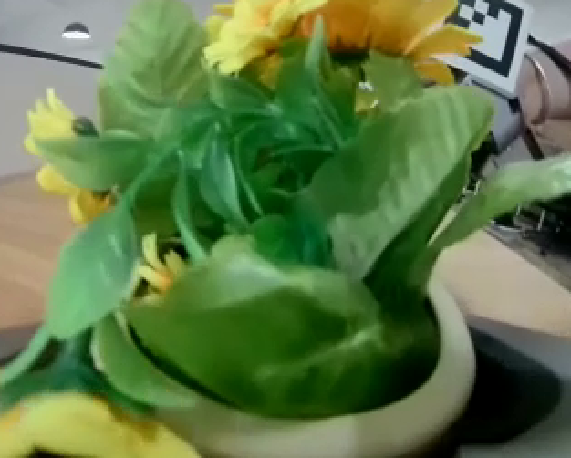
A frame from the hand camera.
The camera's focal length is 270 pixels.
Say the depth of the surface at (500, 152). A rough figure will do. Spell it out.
fifteen centimetres
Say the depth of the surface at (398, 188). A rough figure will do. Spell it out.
eight centimetres
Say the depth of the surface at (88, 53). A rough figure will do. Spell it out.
three hundred ninety-one centimetres
